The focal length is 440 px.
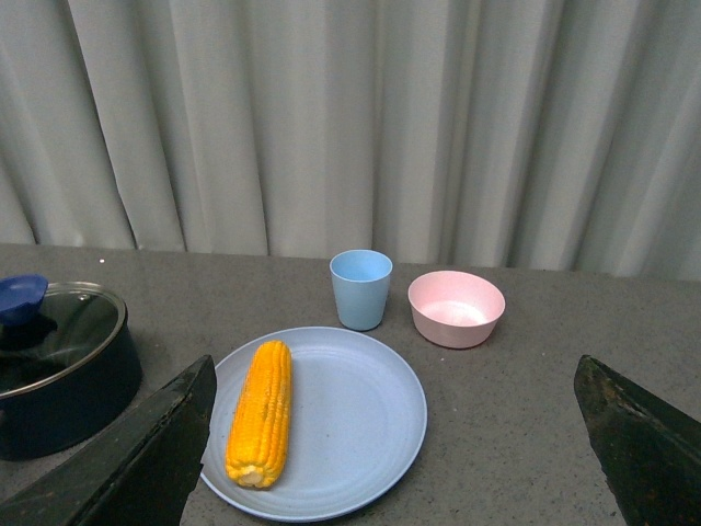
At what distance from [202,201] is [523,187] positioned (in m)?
0.504

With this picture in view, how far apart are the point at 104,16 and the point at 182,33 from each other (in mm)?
96

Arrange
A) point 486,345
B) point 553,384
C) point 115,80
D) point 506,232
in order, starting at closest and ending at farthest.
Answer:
point 553,384 → point 486,345 → point 115,80 → point 506,232

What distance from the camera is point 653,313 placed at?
59.9cm

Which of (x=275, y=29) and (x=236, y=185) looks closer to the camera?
(x=275, y=29)

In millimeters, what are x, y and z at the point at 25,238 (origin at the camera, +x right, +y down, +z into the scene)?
(-588, -54, 781)

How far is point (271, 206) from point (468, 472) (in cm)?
48.4

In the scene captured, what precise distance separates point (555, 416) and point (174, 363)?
0.425m

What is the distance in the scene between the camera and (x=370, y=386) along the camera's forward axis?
18.52 inches

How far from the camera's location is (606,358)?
0.517m

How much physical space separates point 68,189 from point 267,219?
0.321 meters

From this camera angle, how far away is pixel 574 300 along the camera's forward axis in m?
0.629

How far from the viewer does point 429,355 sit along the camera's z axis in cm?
52.3

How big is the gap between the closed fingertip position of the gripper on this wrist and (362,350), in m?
0.408

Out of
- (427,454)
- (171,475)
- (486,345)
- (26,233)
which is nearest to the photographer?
(171,475)

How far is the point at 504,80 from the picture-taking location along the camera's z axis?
58.8 cm

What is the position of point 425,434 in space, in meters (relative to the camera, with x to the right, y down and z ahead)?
(0.067, 0.149, 0.390)

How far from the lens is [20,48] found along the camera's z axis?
22.77 inches

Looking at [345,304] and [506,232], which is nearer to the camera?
[345,304]

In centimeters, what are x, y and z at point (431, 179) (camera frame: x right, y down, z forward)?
(11.9, -13.3, 64.9)

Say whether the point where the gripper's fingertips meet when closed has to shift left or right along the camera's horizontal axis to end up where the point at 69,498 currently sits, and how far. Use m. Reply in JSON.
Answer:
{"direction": "left", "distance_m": 0.047}

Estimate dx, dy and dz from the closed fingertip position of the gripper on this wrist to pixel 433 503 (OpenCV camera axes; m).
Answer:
(0.061, 0.175, 0.263)

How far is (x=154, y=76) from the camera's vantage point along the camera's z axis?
2.022 feet

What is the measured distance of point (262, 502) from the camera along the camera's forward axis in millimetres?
352

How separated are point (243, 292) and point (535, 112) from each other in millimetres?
485

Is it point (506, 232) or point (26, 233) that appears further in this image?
point (26, 233)

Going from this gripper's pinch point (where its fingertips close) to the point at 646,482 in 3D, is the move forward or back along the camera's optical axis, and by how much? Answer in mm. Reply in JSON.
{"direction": "back", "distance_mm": 22}
